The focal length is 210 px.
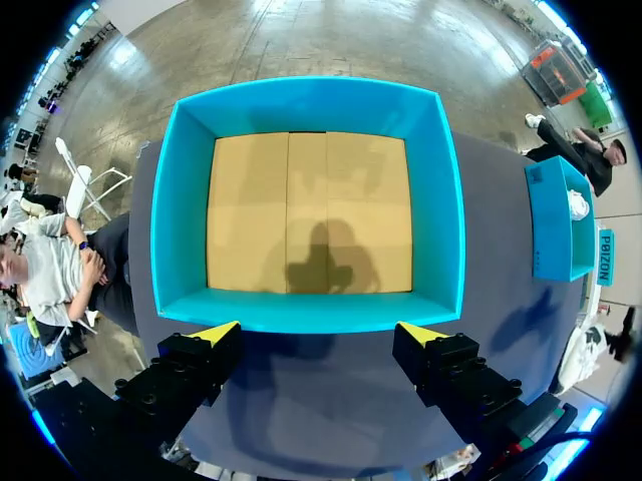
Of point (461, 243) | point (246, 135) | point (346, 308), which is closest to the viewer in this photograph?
point (461, 243)

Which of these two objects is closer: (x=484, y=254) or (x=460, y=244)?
(x=460, y=244)

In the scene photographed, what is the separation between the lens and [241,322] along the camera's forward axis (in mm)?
205

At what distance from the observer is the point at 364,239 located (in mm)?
338

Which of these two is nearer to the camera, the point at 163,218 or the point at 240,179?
the point at 163,218

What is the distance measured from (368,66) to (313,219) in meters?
1.555

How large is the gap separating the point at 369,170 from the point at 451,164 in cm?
15.5

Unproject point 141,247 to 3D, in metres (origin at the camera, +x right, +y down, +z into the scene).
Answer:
(-0.382, 0.003, 0.340)

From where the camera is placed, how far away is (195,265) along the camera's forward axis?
299mm

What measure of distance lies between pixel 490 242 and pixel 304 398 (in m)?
0.501

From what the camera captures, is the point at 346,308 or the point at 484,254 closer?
the point at 346,308

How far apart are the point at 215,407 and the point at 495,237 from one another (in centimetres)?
73.6

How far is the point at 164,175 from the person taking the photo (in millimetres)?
210

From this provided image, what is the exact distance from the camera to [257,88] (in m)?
0.214

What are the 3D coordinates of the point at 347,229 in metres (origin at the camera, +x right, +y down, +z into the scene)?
(0.046, -0.025, 0.338)

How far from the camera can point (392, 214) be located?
339 millimetres

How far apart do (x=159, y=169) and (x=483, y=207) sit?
56.8cm

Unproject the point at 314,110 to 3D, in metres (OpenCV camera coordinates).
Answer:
(-0.007, -0.204, 0.275)

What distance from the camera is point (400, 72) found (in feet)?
3.699

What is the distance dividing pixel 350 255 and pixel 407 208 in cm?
12.9

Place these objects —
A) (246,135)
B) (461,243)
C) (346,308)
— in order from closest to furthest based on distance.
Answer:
(461,243) < (346,308) < (246,135)

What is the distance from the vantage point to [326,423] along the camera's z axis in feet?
1.119

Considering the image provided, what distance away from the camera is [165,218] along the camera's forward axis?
8.68 inches
